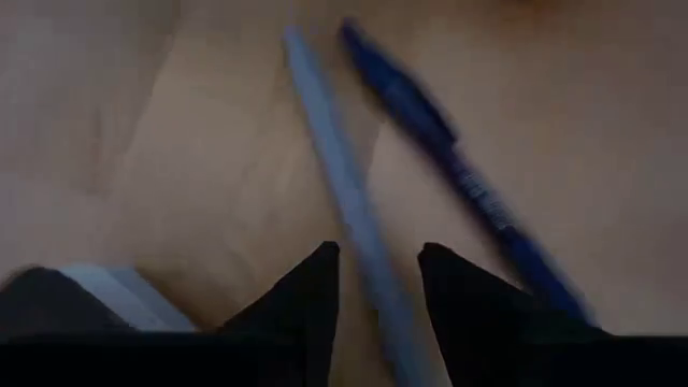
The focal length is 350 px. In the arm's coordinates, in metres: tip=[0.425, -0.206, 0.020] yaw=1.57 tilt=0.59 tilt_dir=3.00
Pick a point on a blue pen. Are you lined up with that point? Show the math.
Blue pen: at (462, 184)
Going straight down, the gripper lands at: (376, 258)
Offset right in the picture ≈ 0.030 m
Offset up in the picture ≈ 0.024 m
Picture right, in the arm's axes = (cos(yaw), sin(yaw)) = (cos(1.57), sin(1.57)) = (0.001, 1.000)
Picture up, in the arm's axes = (-sin(yaw), cos(yaw)) = (-1.000, 0.001)
Move = offset right * picture right + offset up * picture up = 0.030 * (0.001, 1.000) + 0.024 * (-1.000, 0.001) = (-0.024, 0.030) m
Goal = tip + move = (0.425, -0.206) + (-0.024, 0.030) = (0.401, -0.176) m
Distance to move = sqrt((-0.024)^2 + 0.030^2) = 0.038 m
Lined up (within 0.02 m)? 0.038 >= 0.02, so no
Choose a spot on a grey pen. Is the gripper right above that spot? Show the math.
Grey pen: at (344, 199)
Going straight down, the gripper lands at: (376, 258)
Offset right in the picture ≈ -0.011 m
Offset up in the picture ≈ 0.019 m
Picture right, in the arm's axes = (cos(yaw), sin(yaw)) = (cos(1.57), sin(1.57)) = (0.001, 1.000)
Picture up, in the arm's axes = (-sin(yaw), cos(yaw)) = (-1.000, 0.001)
Move = offset right * picture right + offset up * picture up = -0.011 * (0.001, 1.000) + 0.019 * (-1.000, 0.001) = (-0.019, -0.011) m
Goal = tip + move = (0.425, -0.206) + (-0.019, -0.011) = (0.406, -0.217) m
Distance to move = sqrt((-0.019)^2 + (-0.011)^2) = 0.022 m
Lined up (within 0.02 m)? 0.022 >= 0.02, so no
